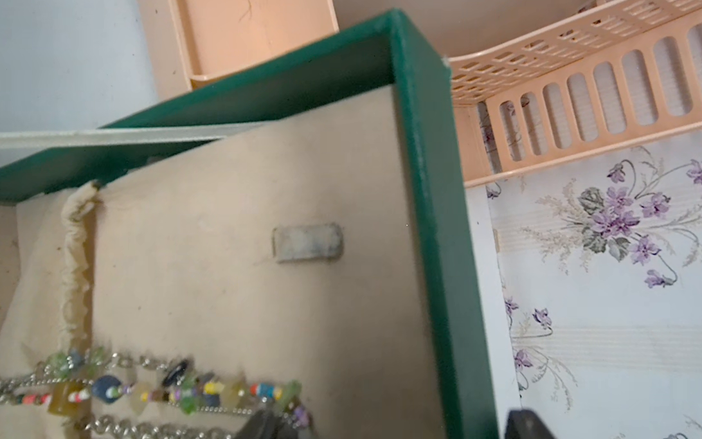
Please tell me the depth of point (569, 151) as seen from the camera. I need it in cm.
~38.3cm

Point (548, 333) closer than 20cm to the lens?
No

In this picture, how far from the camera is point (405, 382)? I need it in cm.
~8.5cm

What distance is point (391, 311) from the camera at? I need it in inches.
~3.4in

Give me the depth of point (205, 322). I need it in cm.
~11.4cm

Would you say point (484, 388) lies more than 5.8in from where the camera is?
No

